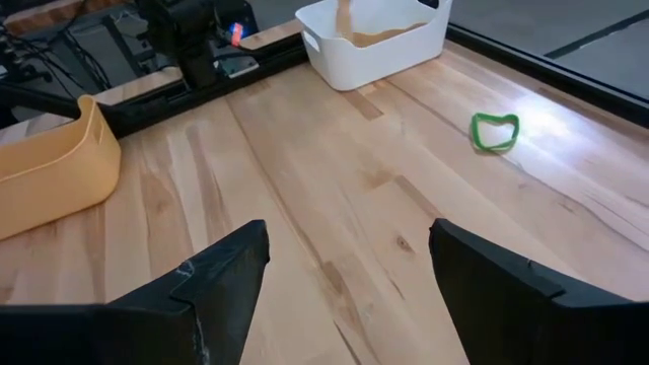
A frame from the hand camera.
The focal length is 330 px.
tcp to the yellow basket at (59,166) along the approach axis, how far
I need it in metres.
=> About 0.224m.
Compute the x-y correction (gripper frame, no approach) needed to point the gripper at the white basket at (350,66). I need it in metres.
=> To center the white basket at (350,66) on the tool axis, the gripper moves 0.026m right and 0.044m up.
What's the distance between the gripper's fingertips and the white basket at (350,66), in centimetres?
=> roughly 36.8cm
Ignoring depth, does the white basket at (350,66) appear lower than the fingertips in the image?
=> No.
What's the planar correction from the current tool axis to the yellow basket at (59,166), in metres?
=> It's 0.283m left and 0.049m down in the gripper's frame.
